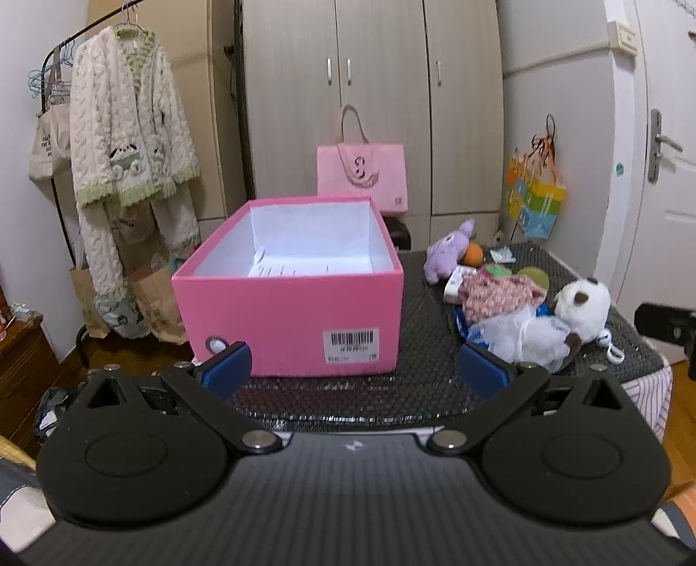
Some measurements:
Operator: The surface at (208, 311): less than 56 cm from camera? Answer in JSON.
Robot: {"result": true}
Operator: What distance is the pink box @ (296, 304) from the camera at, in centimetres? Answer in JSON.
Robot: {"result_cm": 27.0}
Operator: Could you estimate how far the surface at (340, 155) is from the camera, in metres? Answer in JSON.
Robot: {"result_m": 1.113}
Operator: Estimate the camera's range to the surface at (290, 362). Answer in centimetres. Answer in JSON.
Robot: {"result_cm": 29.5}
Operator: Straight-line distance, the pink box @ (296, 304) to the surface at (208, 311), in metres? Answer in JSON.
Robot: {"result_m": 0.083}
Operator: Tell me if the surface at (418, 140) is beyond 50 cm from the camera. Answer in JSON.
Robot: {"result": true}
